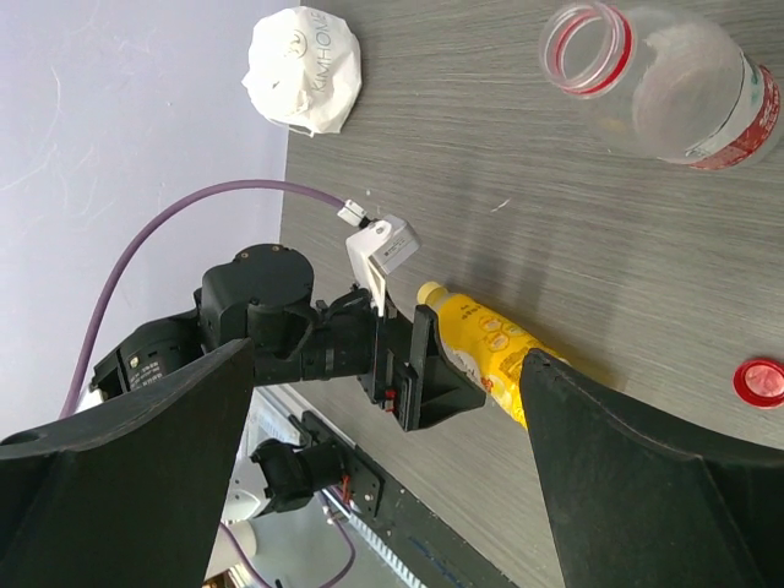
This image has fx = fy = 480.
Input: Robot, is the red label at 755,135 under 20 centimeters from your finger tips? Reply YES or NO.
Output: NO
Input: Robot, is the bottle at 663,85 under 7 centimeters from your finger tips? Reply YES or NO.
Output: NO
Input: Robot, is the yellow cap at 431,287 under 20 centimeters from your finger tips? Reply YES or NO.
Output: NO
